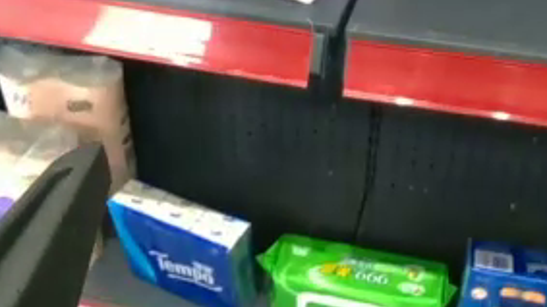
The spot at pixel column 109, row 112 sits 71.3 cm from the camera.
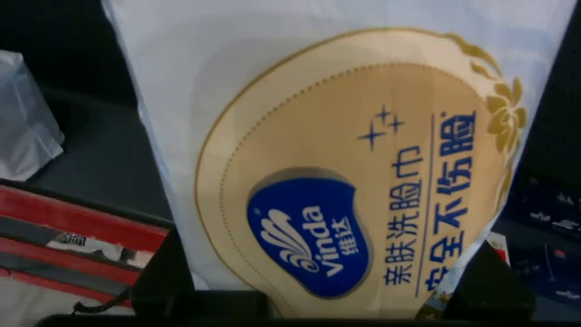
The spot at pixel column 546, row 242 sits 35.9 cm from the camera.
